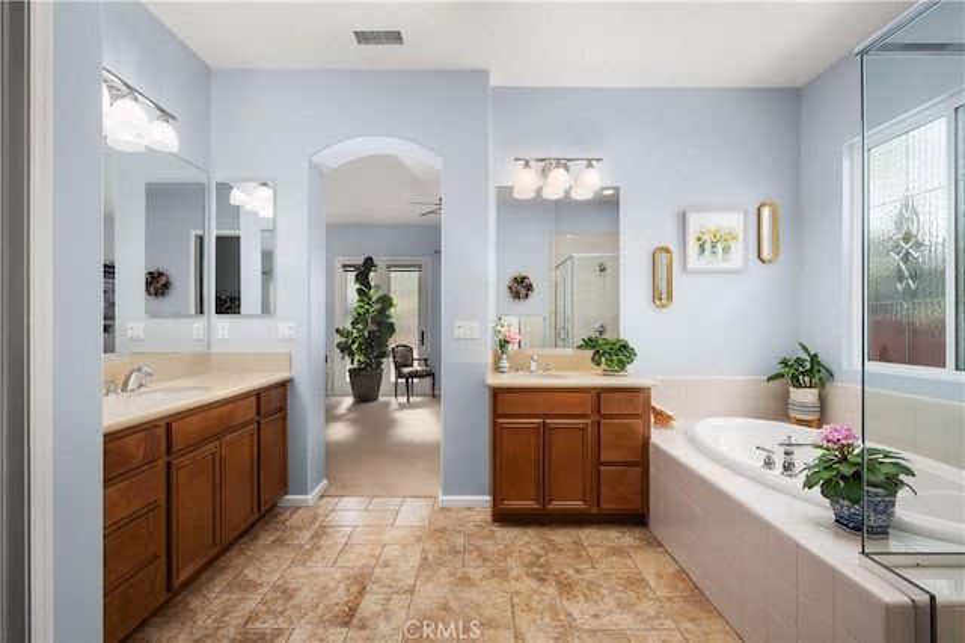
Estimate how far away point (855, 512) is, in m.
1.474
